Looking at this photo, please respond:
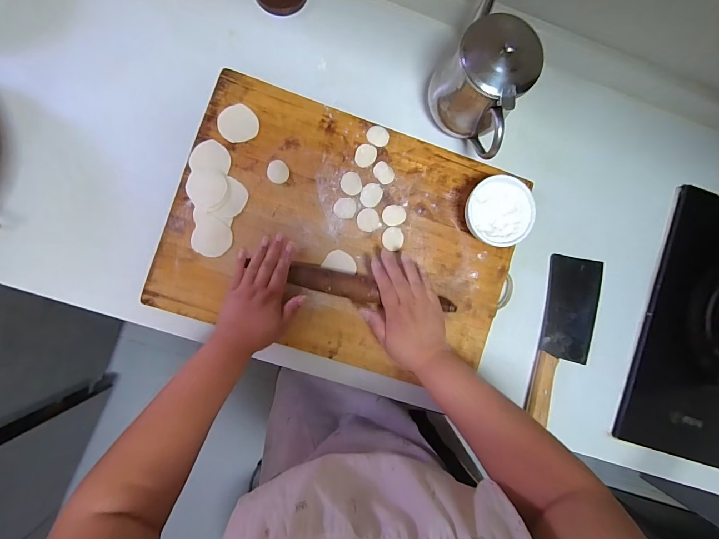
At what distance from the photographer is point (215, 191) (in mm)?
498

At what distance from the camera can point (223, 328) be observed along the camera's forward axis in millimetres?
435

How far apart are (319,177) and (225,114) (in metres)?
0.159

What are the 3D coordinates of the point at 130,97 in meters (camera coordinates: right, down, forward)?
(-0.340, -0.255, 0.524)

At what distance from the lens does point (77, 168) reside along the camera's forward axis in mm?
521

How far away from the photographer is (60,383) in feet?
3.066

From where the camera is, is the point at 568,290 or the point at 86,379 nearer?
the point at 568,290

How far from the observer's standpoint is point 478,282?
1.797 ft

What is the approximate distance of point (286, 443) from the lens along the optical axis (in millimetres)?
635

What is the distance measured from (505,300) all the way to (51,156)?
2.353ft

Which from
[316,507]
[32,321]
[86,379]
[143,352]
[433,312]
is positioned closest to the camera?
[316,507]

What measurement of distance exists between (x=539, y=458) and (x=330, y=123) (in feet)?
1.628

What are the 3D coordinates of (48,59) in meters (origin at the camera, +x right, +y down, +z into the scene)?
(-0.449, -0.302, 0.509)

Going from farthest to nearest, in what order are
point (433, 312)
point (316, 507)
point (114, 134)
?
point (114, 134) > point (433, 312) > point (316, 507)

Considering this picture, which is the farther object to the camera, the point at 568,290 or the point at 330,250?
the point at 568,290

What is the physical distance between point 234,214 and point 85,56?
1.052 ft

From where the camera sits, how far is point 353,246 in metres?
0.528

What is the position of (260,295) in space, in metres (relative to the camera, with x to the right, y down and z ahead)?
(-0.129, 0.035, 0.462)

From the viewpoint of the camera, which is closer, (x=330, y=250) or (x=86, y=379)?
(x=330, y=250)

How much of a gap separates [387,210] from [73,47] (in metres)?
0.515

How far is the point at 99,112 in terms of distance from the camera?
0.522m

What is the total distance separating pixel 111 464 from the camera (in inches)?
12.77

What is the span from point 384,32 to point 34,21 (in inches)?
20.12
